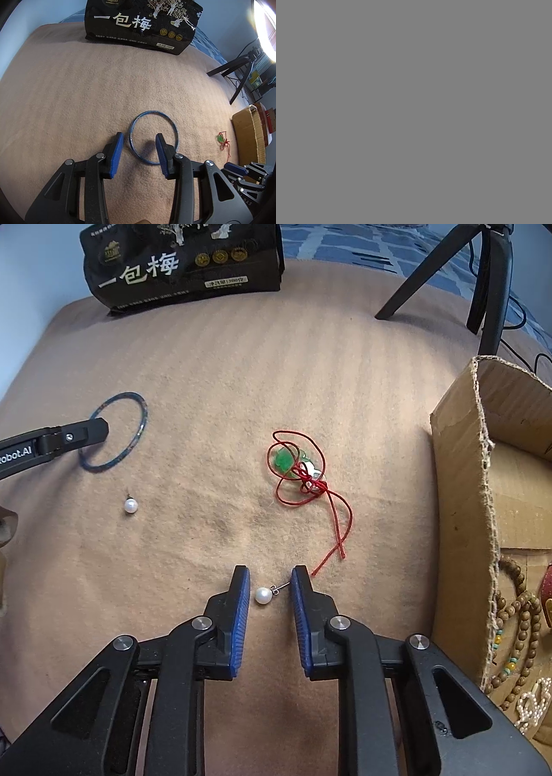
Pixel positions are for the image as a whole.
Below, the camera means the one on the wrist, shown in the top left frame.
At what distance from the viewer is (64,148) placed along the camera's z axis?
3.64 inches

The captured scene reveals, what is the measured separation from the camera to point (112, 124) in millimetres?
122

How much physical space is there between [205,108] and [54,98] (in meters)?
0.258

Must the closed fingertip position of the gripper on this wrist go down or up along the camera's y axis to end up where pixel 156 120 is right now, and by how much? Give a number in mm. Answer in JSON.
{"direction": "up", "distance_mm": 19}

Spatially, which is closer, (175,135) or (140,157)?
(140,157)

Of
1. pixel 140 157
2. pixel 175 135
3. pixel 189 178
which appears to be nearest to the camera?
pixel 189 178

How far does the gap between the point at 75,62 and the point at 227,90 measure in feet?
1.401

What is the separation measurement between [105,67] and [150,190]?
0.615ft

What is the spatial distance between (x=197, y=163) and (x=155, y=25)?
233 mm

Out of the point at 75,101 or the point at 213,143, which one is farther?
the point at 213,143

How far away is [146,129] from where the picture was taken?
131 millimetres

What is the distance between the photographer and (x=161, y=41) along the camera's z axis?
0.194 m

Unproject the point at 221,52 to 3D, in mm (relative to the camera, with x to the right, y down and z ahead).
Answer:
(1421, -956, 1207)

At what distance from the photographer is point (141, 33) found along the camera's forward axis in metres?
0.174

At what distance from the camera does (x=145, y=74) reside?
0.173 meters

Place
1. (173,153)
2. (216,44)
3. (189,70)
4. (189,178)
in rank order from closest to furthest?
(189,178) → (173,153) → (189,70) → (216,44)

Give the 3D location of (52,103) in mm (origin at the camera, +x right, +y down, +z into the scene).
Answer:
(-115, -7, 108)

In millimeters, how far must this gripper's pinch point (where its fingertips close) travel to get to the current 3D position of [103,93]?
73

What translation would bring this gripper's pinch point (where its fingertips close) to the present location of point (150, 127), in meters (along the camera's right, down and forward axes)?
(0.015, -0.010, 0.003)

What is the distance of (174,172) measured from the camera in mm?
64

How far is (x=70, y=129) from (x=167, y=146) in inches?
4.24

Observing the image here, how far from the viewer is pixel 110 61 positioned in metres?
0.164

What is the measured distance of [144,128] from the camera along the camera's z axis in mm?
131

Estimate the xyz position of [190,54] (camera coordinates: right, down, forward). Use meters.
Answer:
(0.160, -0.166, 0.267)

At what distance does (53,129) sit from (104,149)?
73 millimetres

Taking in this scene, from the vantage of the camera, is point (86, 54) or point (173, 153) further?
point (86, 54)

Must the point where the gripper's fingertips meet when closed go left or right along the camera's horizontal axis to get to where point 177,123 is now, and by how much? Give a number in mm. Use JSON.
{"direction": "right", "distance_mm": 57}
